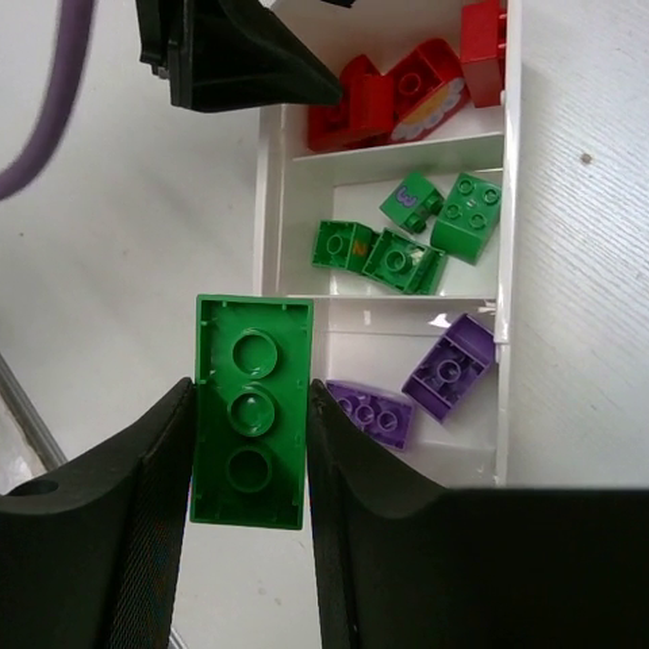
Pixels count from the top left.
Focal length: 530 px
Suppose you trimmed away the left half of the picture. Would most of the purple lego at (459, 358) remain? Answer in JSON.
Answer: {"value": "yes"}
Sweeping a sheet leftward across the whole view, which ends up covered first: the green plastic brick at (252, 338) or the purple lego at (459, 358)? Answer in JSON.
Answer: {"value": "the purple lego"}
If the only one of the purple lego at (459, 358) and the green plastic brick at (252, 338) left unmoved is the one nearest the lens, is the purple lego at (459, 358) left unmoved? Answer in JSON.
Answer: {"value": "no"}
